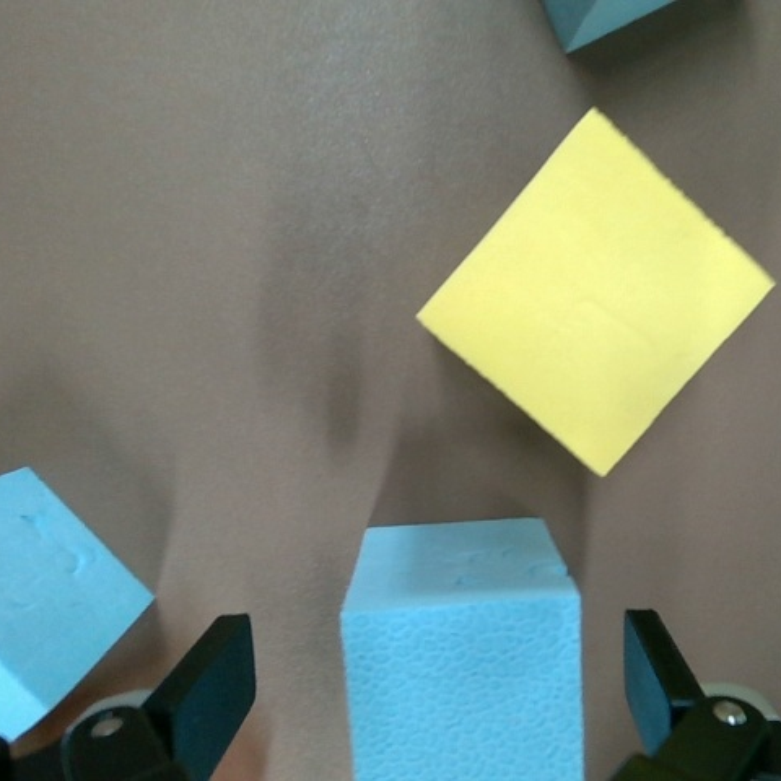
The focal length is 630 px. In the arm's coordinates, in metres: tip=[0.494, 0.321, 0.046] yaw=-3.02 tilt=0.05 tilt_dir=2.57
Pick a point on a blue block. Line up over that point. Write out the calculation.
Blue block: at (464, 651)
Where the gripper would land: (439, 622)
Error right in the picture ≈ 0.007 m
Error up in the picture ≈ -0.001 m
Picture right, in the arm's axes = (cos(yaw), sin(yaw)) = (cos(-3.02), sin(-3.02)) = (-0.993, -0.121)
Picture up, in the arm's axes = (-sin(yaw), cos(yaw)) = (0.121, -0.993)
Move = error right × picture right + error up × picture up = 0.007 × (-0.993, -0.121) + (-0.001) × (0.121, -0.993) = (-0.007, 0.000) m
Goal = tip + move = (0.494, 0.321) + (-0.007, 0.000) = (0.487, 0.321) m
Distance to move = √((-0.007)² + 0.000²) = 0.007 m
Lined up to begin with (within 0.02 m)? 0.007 < 0.02, so yes
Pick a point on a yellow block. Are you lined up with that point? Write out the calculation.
Yellow block: at (597, 313)
Where the gripper would land: (439, 622)
Error right in the picture ≈ 0.039 m
Error up in the picture ≈ 0.080 m
Picture right, in the arm's axes = (cos(yaw), sin(yaw)) = (cos(-3.02), sin(-3.02)) = (-0.993, -0.121)
Picture up, in the arm's axes = (-sin(yaw), cos(yaw)) = (0.121, -0.993)
Move = error right × picture right + error up × picture up = 0.039 × (-0.993, -0.121) + 0.080 × (0.121, -0.993) = (-0.029, -0.084) m
Goal = tip + move = (0.494, 0.321) + (-0.029, -0.084) = (0.465, 0.237) m
Distance to move = √((-0.029)² + (-0.084)²) = 0.089 m
Lined up (within 0.02 m)? 0.089 ≥ 0.02, so no
